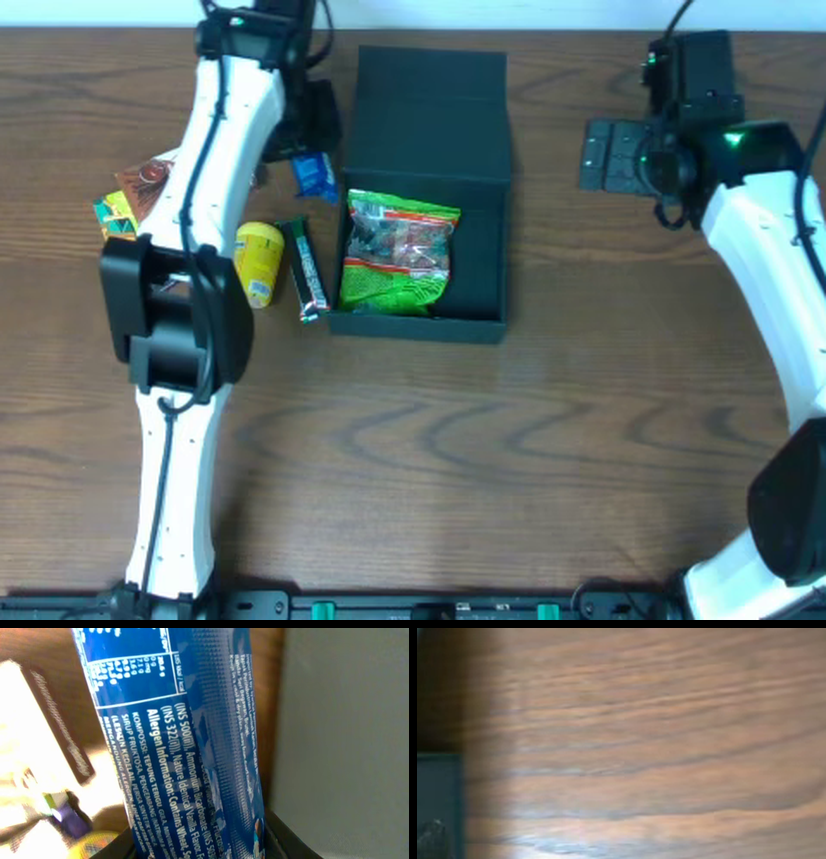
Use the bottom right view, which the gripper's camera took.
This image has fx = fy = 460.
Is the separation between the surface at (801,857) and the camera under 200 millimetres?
No
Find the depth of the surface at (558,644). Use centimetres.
I'd estimate 27.8 centimetres.
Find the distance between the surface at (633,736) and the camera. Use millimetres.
Close to 273 millimetres.
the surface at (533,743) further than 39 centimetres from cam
No
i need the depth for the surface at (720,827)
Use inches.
Somewhere near 10.6 inches.
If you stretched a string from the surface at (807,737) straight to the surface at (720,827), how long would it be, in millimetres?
Roughly 74 millimetres in a straight line.
